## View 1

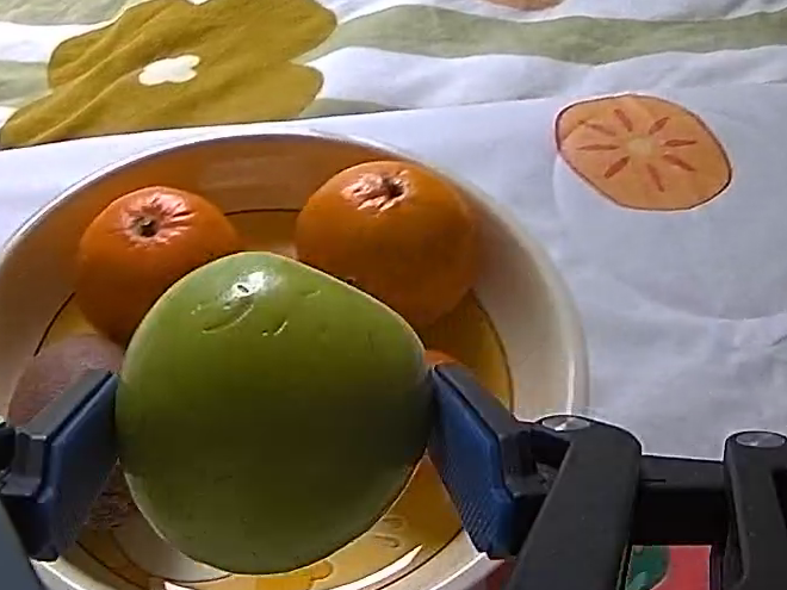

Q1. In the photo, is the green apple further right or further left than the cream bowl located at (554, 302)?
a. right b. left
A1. b

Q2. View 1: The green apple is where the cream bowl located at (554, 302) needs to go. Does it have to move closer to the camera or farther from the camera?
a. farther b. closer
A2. b

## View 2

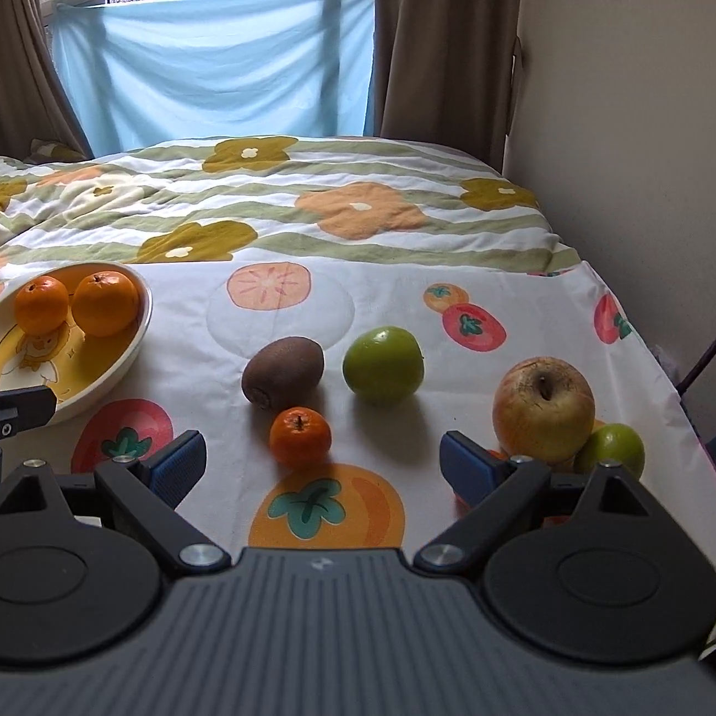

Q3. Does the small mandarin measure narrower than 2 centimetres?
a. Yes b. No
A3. b

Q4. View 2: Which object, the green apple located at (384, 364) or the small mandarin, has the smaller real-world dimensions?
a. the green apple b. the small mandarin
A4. b

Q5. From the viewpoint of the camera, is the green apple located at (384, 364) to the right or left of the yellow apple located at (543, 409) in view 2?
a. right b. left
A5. b

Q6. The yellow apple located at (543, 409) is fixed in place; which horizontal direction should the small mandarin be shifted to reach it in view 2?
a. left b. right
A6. b

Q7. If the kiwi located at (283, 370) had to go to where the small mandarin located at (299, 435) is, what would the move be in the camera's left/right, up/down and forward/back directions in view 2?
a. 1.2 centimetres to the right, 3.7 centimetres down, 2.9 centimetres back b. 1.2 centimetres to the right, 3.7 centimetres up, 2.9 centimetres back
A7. a

